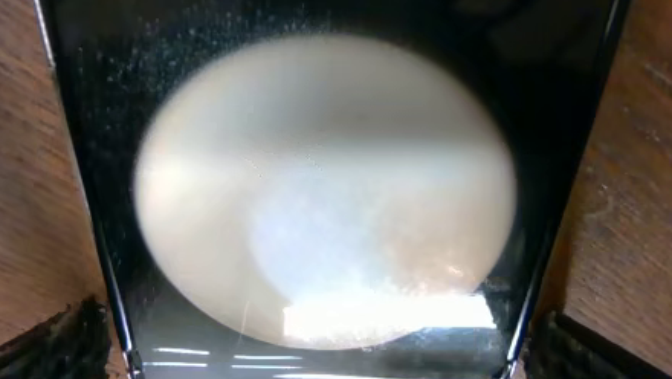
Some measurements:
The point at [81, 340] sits 8.7 centimeters from the camera.
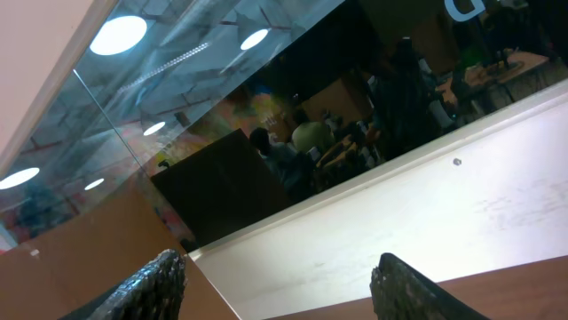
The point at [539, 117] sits 62.4 centimeters from the camera.
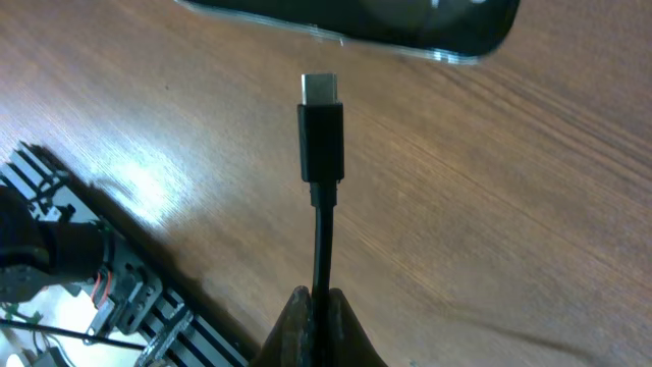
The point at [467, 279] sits 28.8 centimeters from the camera.
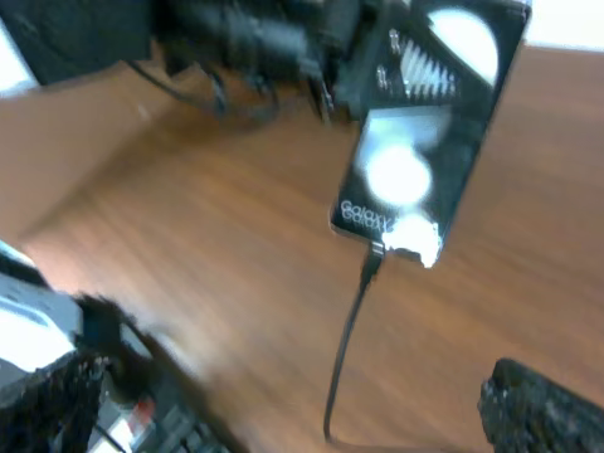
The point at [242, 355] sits 50.7 centimeters from the camera.
